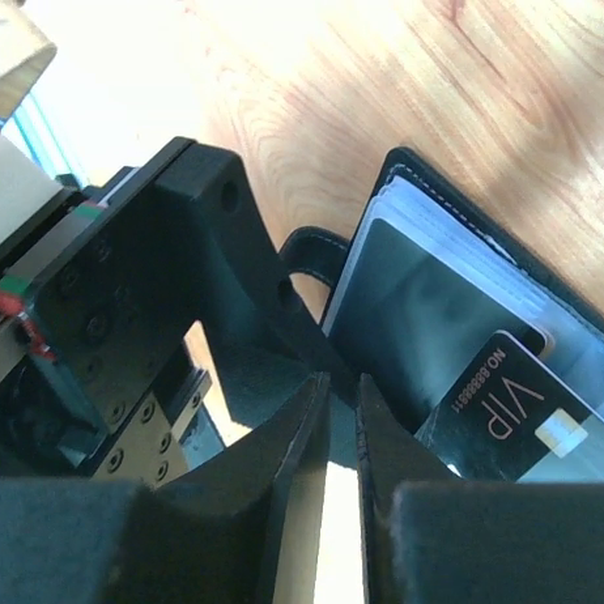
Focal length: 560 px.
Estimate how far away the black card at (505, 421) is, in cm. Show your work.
Physical span ≈ 2.7 cm
Endpoints: (457, 381), (545, 455)
Apparent span = √((545 - 457)² + (455 - 381)²) = 115 px
Depth = focal length · physical span / apparent span = 560 · 2.7 / 115 = 13.1 cm
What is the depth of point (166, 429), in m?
0.166
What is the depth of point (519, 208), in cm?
13.8
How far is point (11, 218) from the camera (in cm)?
11.1
